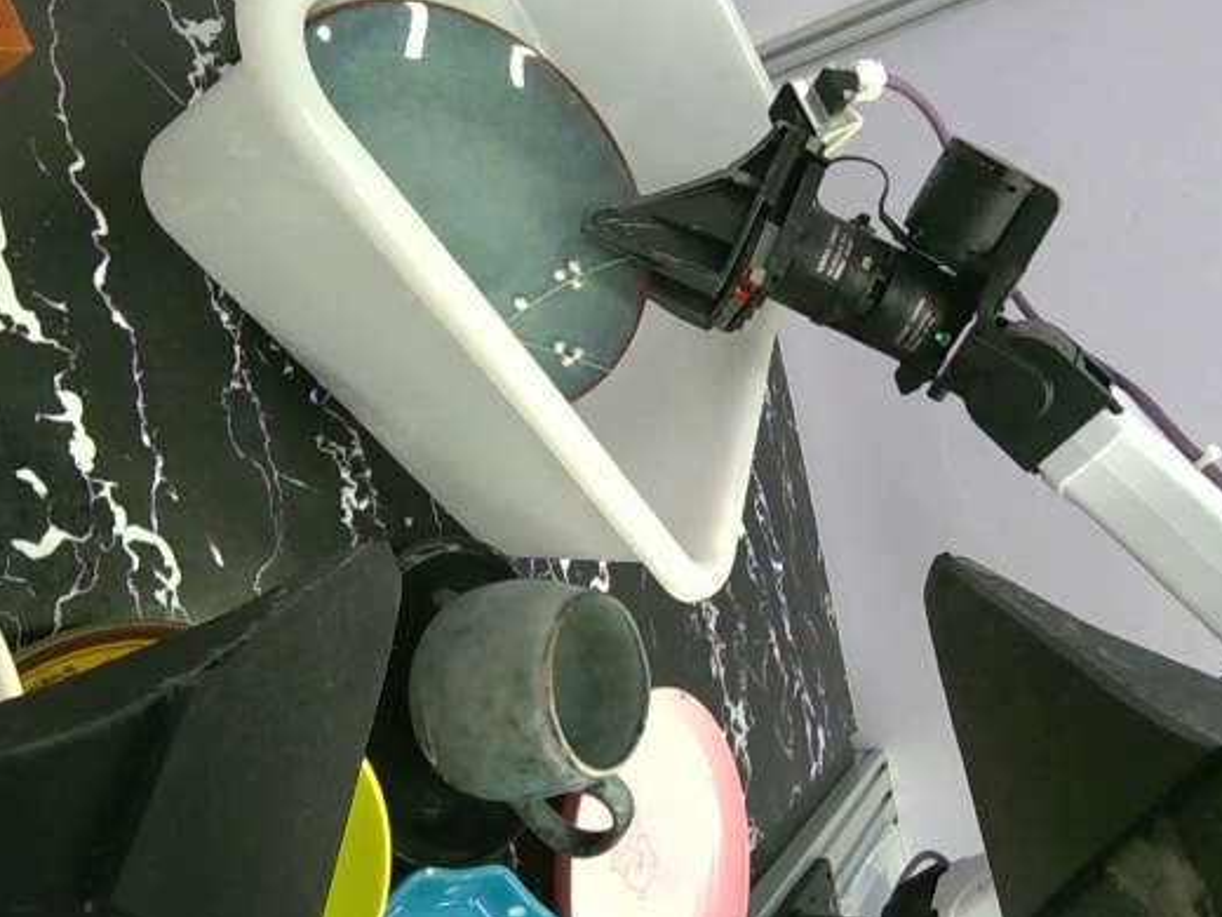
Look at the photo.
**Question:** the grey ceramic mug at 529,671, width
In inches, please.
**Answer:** 4.1 in.

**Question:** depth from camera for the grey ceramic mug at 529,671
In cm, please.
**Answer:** 36.4 cm.

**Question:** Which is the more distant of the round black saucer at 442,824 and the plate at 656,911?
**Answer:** The plate.

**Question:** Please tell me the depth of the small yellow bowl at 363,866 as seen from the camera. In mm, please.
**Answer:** 322 mm.

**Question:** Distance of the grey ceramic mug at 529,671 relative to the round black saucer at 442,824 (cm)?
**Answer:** 9.6 cm.

